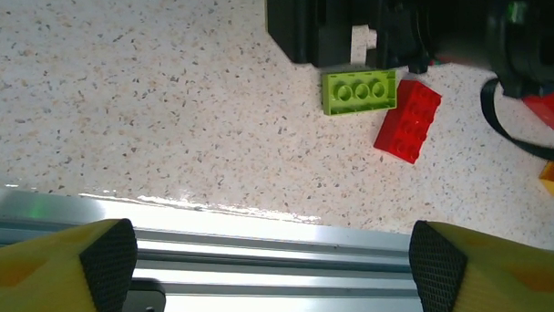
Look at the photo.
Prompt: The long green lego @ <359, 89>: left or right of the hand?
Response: right

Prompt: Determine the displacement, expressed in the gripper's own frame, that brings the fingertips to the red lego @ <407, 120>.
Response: 10.9cm right / 6.7cm down / 18.7cm forward

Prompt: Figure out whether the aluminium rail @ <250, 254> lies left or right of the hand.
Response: left

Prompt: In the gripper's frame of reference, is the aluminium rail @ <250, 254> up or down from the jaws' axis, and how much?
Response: 15.3cm down

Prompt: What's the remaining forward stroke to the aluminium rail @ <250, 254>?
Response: 12.5cm

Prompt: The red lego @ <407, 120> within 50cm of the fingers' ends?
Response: yes

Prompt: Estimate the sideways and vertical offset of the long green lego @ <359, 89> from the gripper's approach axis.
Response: 6.8cm right / 4.2cm down

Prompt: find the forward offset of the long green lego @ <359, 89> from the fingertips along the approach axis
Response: 19.1cm

